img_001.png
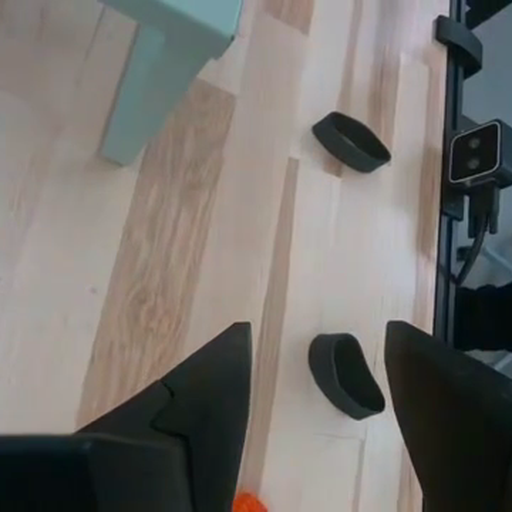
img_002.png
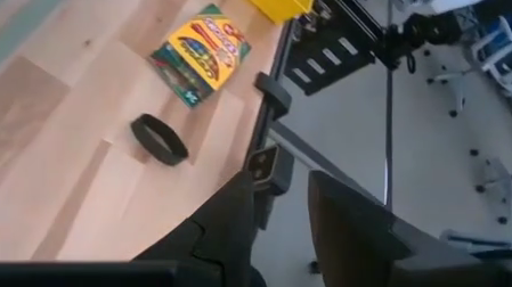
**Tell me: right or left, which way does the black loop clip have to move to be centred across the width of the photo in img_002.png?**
Right

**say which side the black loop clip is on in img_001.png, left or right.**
Right

